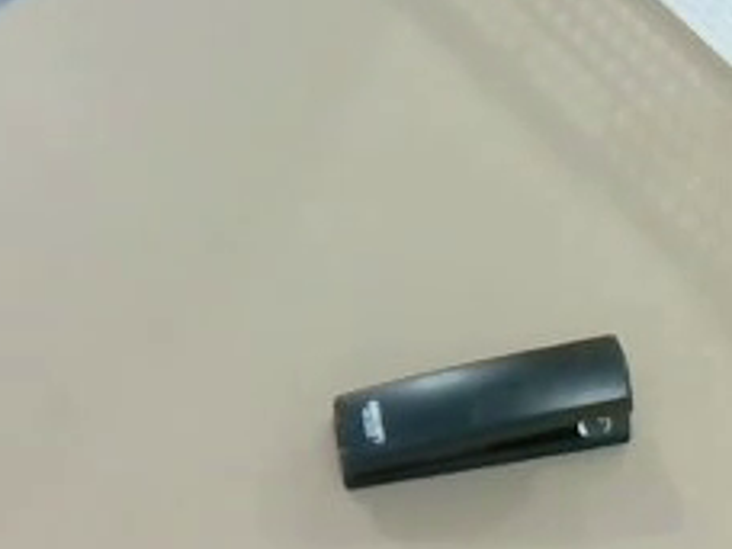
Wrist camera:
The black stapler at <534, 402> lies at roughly 43.3 centimeters from the camera.
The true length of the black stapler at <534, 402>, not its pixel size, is 11.2 centimeters.
